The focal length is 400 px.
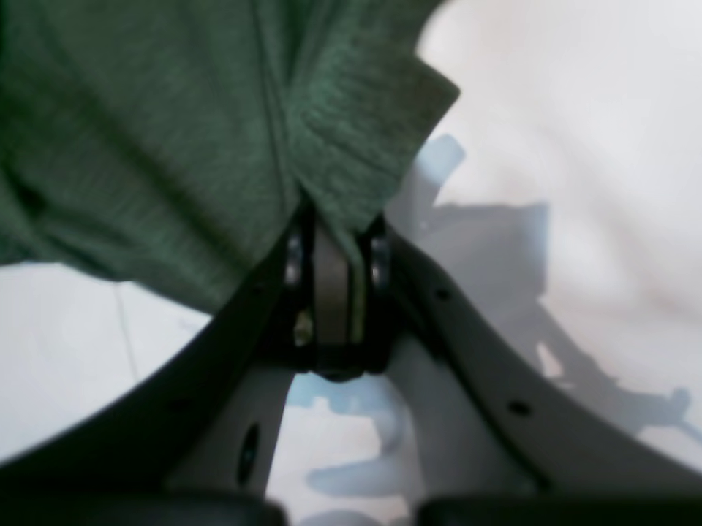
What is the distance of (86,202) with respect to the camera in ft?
0.48

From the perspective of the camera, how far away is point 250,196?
13.8cm

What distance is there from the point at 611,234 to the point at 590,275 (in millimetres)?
15

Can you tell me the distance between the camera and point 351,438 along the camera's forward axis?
17.5 centimetres

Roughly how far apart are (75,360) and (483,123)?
0.21 meters

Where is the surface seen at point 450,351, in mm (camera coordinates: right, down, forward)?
(17, 15, 68)

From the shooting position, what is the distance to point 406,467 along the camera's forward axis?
173 mm

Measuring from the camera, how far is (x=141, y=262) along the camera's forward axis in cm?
14.7

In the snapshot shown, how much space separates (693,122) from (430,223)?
0.272ft

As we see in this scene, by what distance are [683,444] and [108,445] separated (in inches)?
7.44

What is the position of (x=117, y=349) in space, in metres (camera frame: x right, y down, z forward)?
(-0.108, 0.040, 0.183)

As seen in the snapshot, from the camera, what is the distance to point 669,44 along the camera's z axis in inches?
4.55

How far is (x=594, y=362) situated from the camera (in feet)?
0.48

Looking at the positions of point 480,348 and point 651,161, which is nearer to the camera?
point 480,348

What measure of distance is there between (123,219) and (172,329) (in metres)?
0.05

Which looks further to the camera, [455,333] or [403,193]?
[403,193]

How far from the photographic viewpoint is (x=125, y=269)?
15.1cm

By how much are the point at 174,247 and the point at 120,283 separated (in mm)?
45

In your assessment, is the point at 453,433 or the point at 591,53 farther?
the point at 591,53

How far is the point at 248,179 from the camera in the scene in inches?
5.41

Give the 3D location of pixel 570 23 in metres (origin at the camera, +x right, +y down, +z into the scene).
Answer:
(0.065, -0.071, 0.119)
